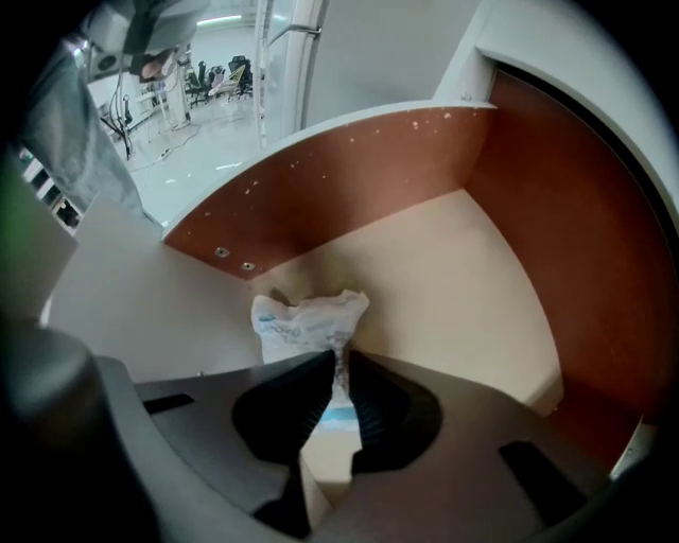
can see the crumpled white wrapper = Yes
